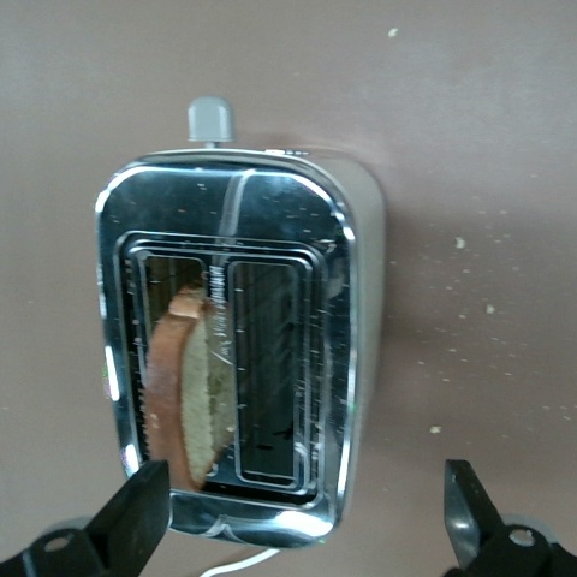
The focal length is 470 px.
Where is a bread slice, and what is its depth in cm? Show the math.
Pixel: (188, 384)
Edge pixels: (188, 286), (188, 489)
Apparent size = 489 - 286 = 203 px
Physical size: about 11.0 cm
Depth = focal length * physical size / apparent size = 470 * 11.0 / 203 = 25.5 cm
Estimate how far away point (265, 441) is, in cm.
30.0
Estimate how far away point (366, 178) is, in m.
0.351
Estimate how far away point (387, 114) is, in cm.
38.4
